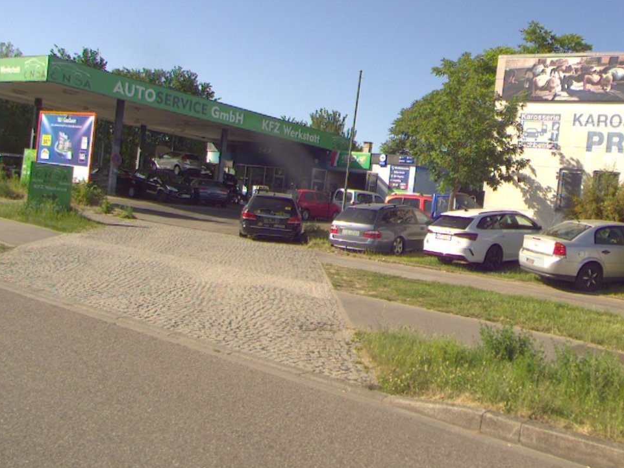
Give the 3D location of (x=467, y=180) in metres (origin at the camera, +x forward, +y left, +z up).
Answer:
(17.35, -4.32, 1.43)

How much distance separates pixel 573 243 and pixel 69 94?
28.6 m

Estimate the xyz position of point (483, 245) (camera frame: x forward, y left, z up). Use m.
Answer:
(15.30, -4.20, -0.28)

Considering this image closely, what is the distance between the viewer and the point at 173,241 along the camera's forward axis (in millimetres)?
17937

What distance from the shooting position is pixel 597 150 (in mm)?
17831

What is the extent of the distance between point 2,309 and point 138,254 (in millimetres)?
6374

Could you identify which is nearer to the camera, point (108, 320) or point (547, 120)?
point (108, 320)

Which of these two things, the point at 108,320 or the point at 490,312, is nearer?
the point at 108,320

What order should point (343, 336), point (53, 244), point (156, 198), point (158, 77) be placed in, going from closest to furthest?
1. point (343, 336)
2. point (53, 244)
3. point (156, 198)
4. point (158, 77)

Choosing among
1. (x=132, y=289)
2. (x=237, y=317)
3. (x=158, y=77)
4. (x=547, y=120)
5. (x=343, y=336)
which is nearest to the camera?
(x=343, y=336)

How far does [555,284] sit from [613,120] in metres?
6.58

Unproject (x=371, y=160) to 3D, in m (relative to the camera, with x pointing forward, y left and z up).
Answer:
(41.61, -3.91, 4.60)

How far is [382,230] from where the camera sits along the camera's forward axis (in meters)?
17.3

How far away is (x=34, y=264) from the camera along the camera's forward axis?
495 inches

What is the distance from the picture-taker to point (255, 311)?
9.21 metres

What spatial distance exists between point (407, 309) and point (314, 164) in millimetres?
35277

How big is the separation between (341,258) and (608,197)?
721cm

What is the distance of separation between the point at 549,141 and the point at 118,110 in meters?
23.4

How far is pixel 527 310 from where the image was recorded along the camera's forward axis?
10.4 metres

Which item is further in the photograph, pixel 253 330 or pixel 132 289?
pixel 132 289

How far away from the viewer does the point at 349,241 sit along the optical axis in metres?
17.6

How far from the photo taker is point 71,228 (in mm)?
18684

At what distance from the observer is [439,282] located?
1350 centimetres
